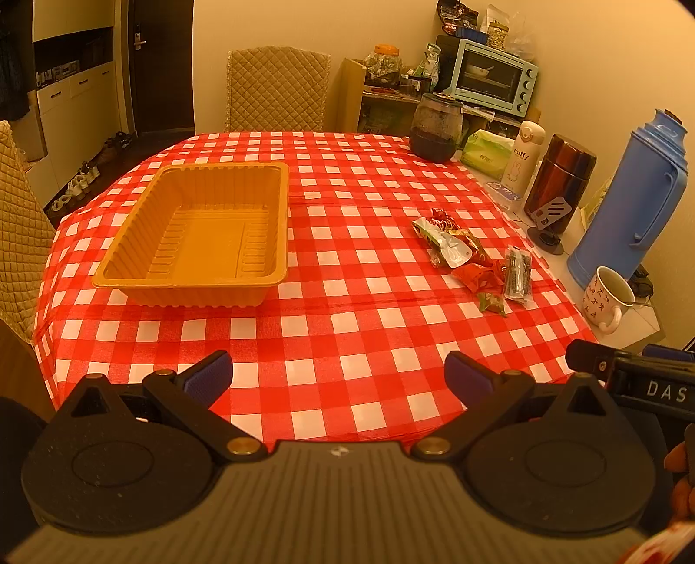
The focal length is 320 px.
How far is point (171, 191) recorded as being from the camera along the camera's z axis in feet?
1.53

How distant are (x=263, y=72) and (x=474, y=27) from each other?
1.08m

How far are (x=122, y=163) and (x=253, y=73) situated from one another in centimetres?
188.9

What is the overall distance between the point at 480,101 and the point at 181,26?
107.96 inches

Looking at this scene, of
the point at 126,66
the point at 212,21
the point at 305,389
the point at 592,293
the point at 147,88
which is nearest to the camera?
the point at 305,389

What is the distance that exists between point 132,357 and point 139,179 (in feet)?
1.42

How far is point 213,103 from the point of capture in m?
1.37

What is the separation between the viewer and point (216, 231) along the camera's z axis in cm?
45.3

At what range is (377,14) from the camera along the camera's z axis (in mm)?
1179

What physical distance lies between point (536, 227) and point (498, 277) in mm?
252

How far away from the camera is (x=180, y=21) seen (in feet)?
6.72

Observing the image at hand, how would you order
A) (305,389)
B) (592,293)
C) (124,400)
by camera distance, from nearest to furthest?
(124,400) → (305,389) → (592,293)

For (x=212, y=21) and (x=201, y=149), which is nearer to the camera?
(x=201, y=149)

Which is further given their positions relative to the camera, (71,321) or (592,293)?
(592,293)

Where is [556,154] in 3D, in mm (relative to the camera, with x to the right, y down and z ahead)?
(450, -246, 523)

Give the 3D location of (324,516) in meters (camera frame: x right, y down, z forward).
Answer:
(-0.002, 0.039, 0.042)

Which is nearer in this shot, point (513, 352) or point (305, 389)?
point (305, 389)

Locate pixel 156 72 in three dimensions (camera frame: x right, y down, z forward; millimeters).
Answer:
(-1794, -1990, 2353)

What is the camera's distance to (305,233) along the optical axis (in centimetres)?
47.3

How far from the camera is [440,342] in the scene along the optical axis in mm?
353

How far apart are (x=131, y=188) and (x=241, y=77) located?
886 mm

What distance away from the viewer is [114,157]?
229.2cm

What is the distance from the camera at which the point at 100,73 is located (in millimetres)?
1849
